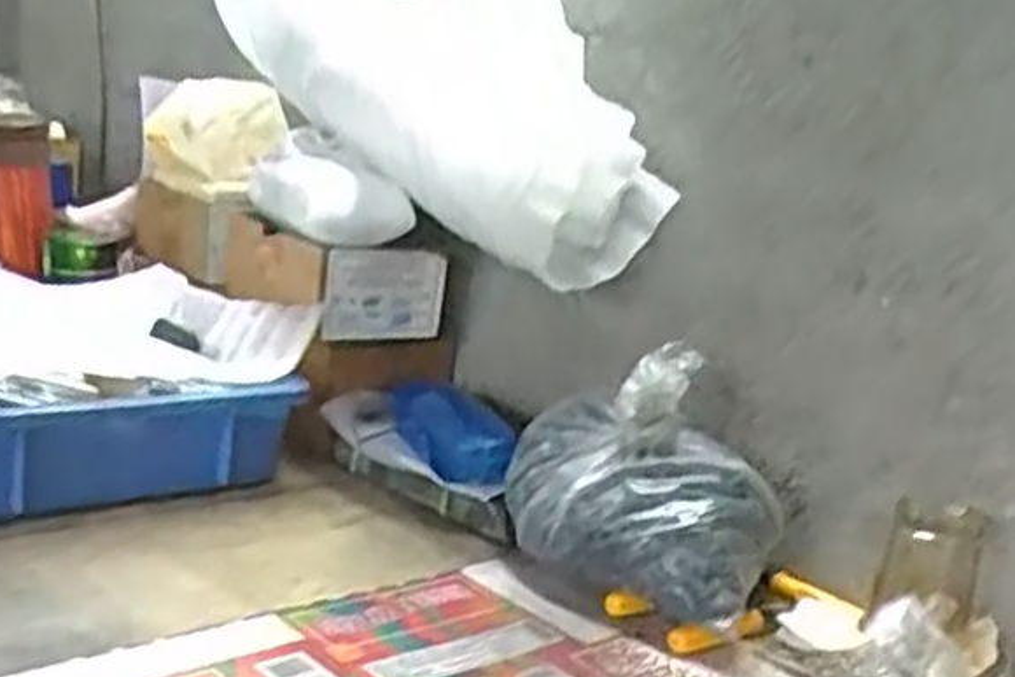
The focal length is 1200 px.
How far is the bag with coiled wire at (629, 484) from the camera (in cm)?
75.0
